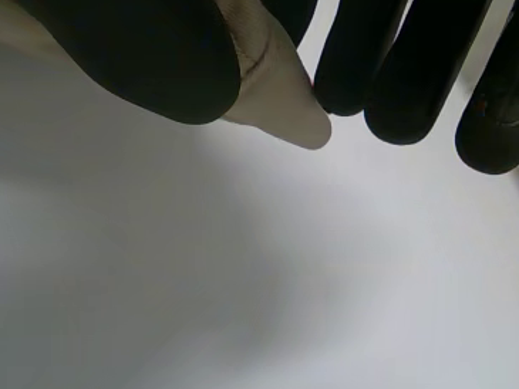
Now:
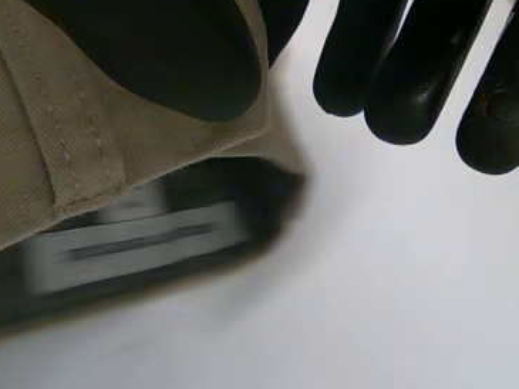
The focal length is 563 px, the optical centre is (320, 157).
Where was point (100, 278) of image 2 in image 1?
out of view
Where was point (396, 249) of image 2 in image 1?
out of view
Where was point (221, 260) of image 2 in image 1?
out of view
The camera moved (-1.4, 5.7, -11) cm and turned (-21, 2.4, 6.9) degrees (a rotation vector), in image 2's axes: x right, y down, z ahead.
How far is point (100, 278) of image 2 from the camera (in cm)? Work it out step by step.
In image 1: out of view, so can't triangulate
Depth by eye ~ 16.9 cm
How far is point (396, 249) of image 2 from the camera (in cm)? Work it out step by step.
In image 1: out of view, so can't triangulate
Depth by eye ~ 27.3 cm
